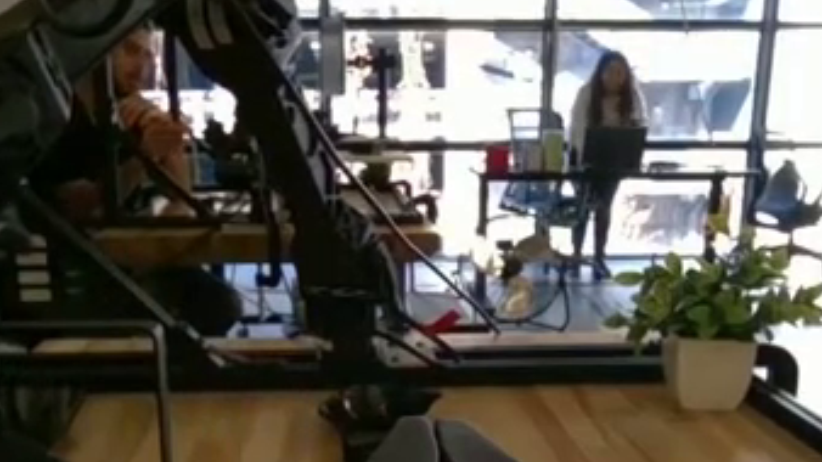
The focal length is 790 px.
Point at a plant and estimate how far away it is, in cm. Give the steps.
Position in the image: (725, 297)
Edges: (715, 259), (716, 339)
Size in pixels = sqrt((716 - 715)**2 + (339 - 259)**2) = 80 px
Physical size ~ 7.0 cm
Depth = focal length * physical size / size in pixels = 790 * 7.0 / 80 = 69.1 cm
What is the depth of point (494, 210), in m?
4.303
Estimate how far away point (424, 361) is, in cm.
77.8
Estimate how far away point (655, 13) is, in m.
4.319
